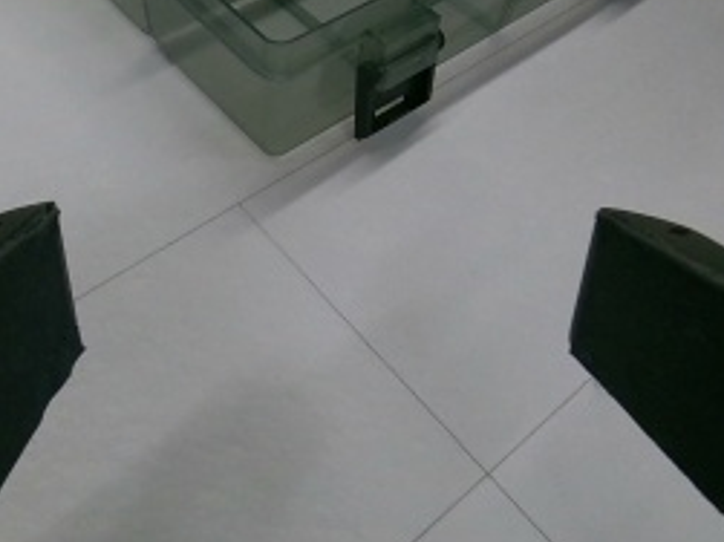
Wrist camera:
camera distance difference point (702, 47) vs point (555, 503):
9.1 cm.
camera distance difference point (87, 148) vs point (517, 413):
2.3 cm.
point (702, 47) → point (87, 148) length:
20.5 cm.
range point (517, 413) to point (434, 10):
10.9 cm.
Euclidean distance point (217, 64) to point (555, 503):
13.8 cm.
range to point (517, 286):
16.8 cm.
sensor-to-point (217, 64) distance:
17.0 cm.
